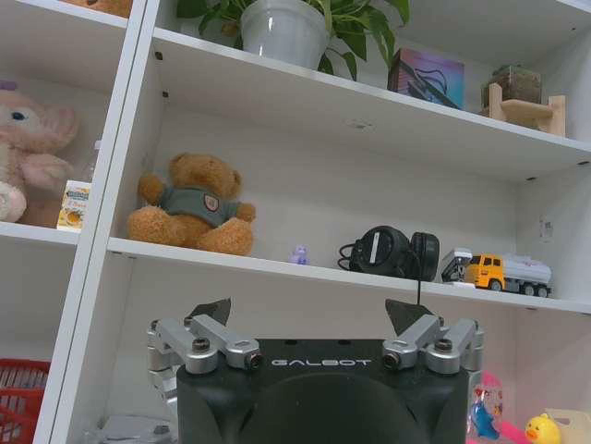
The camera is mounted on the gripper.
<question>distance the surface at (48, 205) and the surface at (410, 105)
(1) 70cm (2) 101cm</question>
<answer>1</answer>
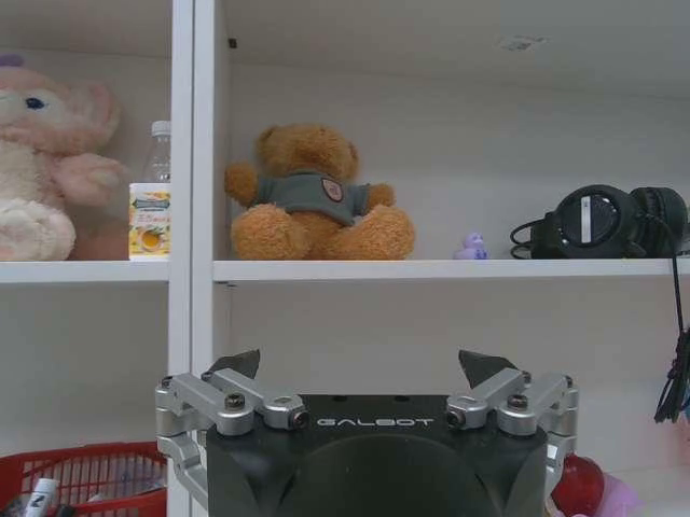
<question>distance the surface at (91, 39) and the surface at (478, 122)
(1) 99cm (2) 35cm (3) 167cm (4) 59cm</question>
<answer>4</answer>
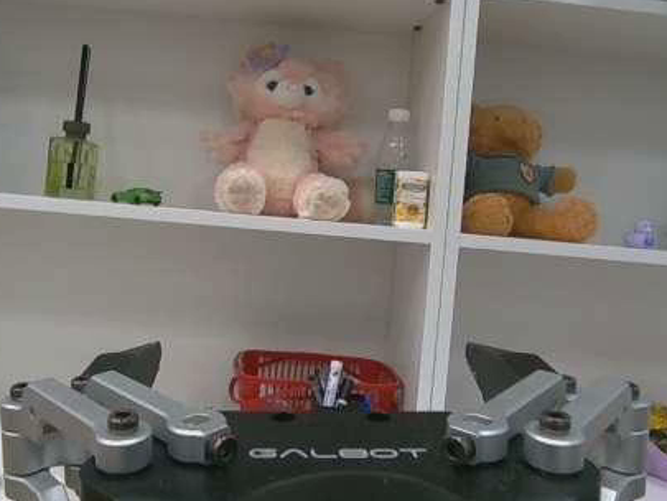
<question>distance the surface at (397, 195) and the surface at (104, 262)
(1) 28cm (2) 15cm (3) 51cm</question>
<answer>3</answer>
